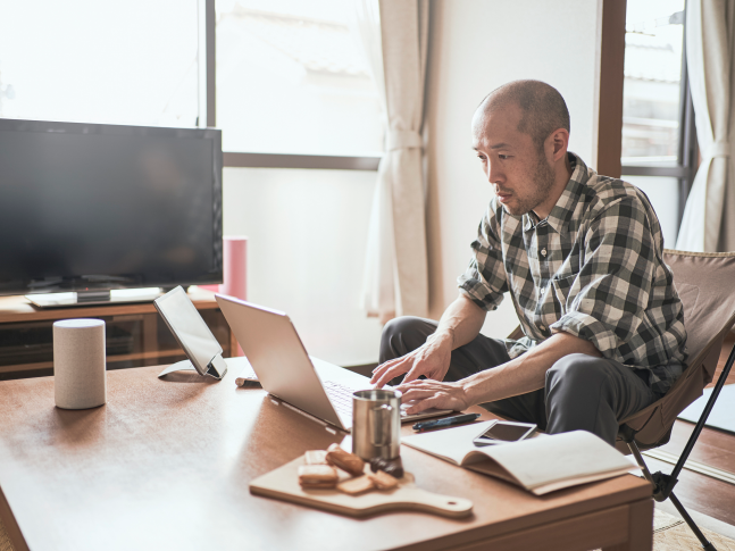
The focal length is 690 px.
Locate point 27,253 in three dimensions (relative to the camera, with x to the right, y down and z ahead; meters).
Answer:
(-1.13, -0.07, 2.28)

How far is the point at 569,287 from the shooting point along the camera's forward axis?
1541mm

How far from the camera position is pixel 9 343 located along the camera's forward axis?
7.12 ft

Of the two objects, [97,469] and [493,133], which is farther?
[493,133]

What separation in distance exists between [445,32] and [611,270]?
2138mm

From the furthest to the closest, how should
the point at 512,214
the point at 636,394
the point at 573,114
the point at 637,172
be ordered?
the point at 637,172 > the point at 573,114 > the point at 512,214 > the point at 636,394

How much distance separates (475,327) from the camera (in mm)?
1706

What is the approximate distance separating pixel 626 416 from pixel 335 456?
734mm

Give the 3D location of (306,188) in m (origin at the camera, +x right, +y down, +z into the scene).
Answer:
(-0.29, -0.41, 3.23)

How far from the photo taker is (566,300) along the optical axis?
1.53 meters

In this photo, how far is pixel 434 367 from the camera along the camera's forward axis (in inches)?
57.6

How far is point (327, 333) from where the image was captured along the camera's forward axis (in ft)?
10.9

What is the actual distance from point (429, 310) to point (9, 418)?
2.44 meters

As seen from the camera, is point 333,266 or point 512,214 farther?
point 333,266

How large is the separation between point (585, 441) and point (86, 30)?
8.42ft

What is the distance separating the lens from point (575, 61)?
2577mm

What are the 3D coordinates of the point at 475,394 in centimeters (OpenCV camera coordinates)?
(19, 21, 124)

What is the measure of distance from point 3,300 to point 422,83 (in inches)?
79.7

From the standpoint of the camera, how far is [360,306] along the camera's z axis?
10.9 feet

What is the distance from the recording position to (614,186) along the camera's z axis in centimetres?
151

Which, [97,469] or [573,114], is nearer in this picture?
[97,469]

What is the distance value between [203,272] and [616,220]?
1.63 m

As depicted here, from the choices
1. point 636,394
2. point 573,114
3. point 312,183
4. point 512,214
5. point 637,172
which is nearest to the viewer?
point 636,394
